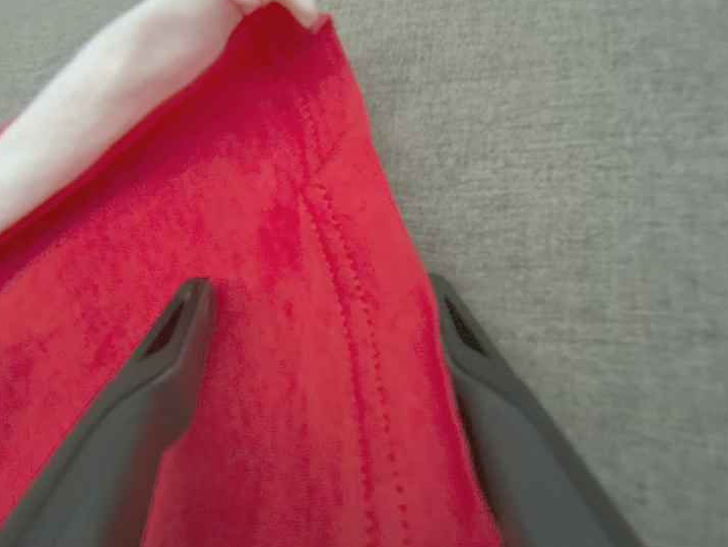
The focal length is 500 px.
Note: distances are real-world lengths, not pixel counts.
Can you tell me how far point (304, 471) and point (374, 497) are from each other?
13mm

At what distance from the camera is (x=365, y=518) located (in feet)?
0.272

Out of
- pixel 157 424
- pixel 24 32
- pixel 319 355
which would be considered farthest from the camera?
pixel 24 32

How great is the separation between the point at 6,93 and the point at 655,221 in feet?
0.645

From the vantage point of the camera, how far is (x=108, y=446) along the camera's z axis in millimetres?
66

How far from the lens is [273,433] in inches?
3.62

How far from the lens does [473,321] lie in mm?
91

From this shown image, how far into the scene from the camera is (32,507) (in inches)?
2.25

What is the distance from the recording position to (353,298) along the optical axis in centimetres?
9.7

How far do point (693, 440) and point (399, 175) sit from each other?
0.223 feet

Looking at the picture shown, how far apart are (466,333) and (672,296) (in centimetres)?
3.4

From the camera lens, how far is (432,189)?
10.7cm

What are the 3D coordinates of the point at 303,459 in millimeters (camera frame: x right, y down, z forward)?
(-11, 33, 89)

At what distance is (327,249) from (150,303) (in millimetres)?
42

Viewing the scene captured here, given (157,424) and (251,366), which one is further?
(251,366)

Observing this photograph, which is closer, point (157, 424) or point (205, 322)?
point (157, 424)

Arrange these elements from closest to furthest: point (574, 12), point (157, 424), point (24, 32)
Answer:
point (157, 424)
point (574, 12)
point (24, 32)

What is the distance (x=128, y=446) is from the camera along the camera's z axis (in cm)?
6.8

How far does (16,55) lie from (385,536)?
20.2cm

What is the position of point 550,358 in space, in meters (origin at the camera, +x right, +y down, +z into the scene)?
(0.031, 0.014, 0.091)

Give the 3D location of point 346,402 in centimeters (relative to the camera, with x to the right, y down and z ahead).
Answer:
(-0.3, 2.3, 9.1)

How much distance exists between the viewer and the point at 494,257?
0.099 metres
